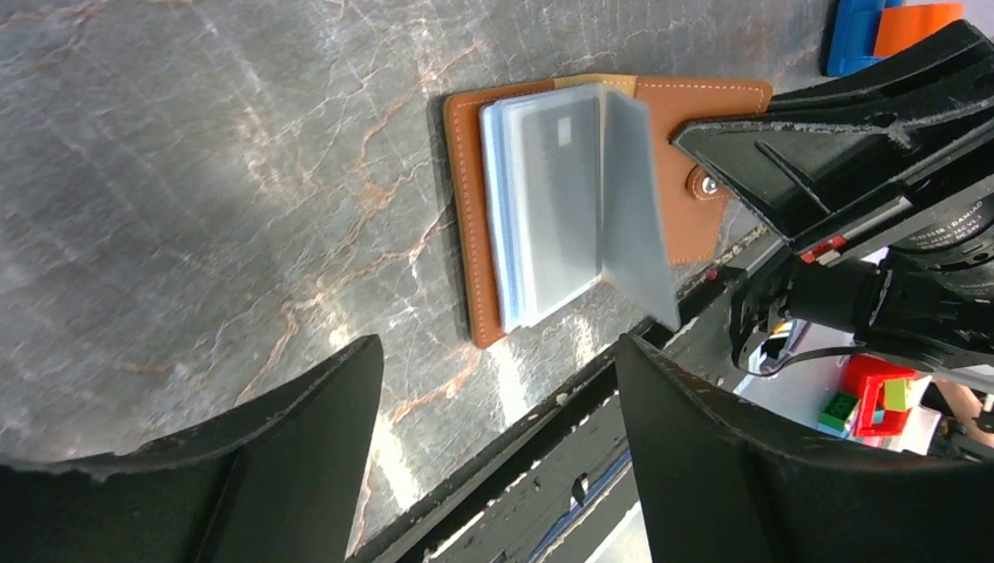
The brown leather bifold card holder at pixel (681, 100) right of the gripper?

yes

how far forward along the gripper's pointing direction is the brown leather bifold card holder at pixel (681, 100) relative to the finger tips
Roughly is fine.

12 centimetres

